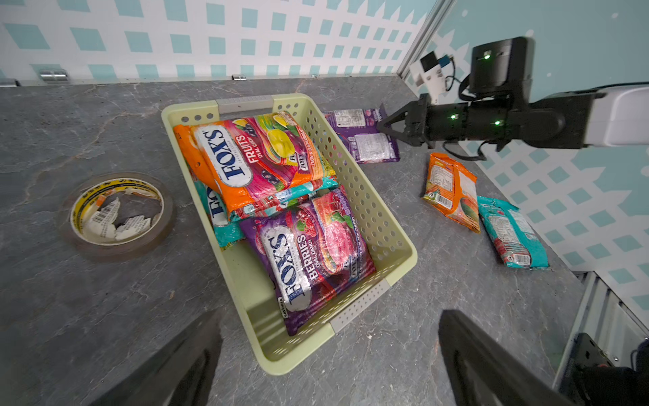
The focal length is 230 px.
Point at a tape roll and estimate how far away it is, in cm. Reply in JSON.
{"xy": [109, 183], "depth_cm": 26.8}
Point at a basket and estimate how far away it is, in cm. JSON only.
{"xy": [244, 274], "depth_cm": 28.1}
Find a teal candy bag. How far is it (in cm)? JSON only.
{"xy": [519, 247], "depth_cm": 45.3}
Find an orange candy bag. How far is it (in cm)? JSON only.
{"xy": [449, 195], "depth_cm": 47.1}
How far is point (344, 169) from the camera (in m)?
0.351
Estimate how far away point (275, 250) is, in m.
0.260
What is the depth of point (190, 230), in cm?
28.9
